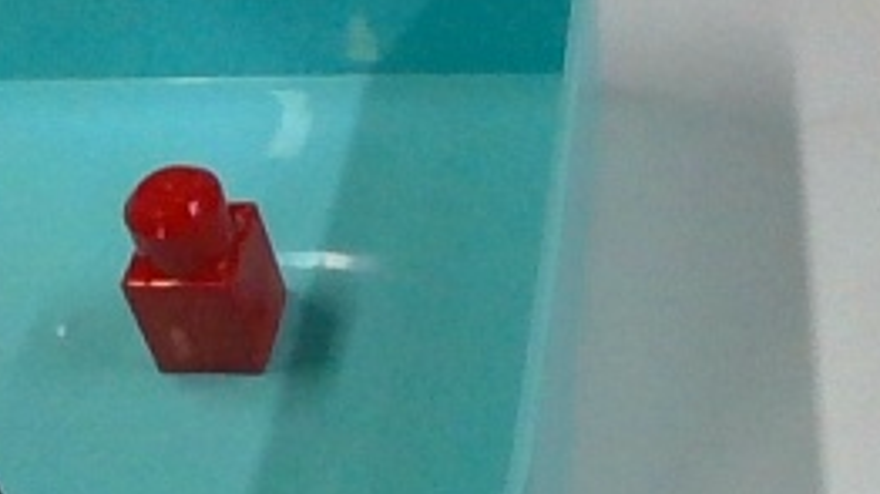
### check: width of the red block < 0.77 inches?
Nope.

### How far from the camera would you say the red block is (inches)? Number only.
13.7

